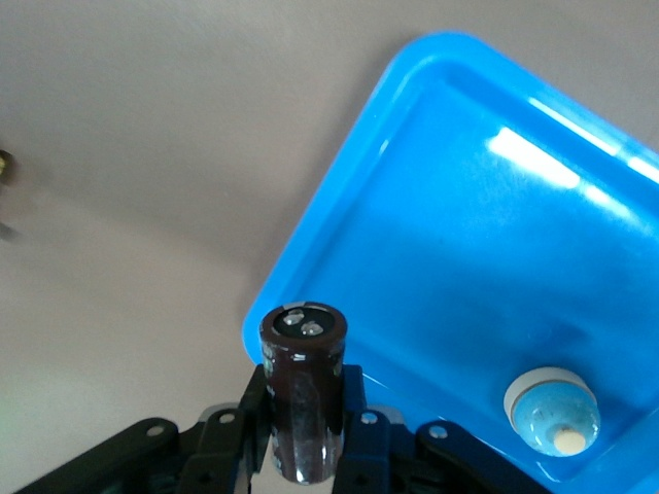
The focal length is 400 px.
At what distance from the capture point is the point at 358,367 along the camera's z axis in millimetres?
161

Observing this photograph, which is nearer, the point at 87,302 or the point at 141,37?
the point at 141,37

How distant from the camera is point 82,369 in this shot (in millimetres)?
367

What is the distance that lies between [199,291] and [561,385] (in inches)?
11.22

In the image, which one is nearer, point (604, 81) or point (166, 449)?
point (166, 449)

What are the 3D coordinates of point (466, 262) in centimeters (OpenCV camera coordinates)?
(9.6, 0.8, 28.4)

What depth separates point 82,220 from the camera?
315mm

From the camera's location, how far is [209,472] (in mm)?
88

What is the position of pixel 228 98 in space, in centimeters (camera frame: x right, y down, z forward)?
(-7.1, -10.4, 27.0)

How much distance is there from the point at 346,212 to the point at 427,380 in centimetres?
15.3

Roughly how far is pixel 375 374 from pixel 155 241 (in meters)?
0.20

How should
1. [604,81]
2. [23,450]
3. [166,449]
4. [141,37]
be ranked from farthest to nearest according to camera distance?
1. [23,450]
2. [141,37]
3. [604,81]
4. [166,449]

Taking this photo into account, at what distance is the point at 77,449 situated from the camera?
40.3 centimetres

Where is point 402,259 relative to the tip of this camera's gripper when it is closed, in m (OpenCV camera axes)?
(0.060, -0.056, 0.125)

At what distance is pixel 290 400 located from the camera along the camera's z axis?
0.13 m

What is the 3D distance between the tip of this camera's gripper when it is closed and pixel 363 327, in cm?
15.1

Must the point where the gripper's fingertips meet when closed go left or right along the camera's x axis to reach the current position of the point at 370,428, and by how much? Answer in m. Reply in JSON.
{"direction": "right", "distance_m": 0.021}

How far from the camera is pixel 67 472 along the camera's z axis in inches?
3.67

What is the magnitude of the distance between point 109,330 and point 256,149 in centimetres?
21.2

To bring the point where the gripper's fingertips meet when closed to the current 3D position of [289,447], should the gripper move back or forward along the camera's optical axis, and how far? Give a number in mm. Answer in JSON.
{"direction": "back", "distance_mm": 26}

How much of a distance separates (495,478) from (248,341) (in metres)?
0.23

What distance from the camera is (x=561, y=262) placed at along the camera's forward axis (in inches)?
10.86

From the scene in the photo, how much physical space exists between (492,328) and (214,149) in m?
0.24

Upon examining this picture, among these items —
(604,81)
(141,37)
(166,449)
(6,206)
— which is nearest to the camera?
(166,449)

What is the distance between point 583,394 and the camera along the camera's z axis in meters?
0.29

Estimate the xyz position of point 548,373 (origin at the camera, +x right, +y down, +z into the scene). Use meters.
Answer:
(0.163, 0.092, 0.299)

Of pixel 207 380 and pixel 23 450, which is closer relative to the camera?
pixel 207 380
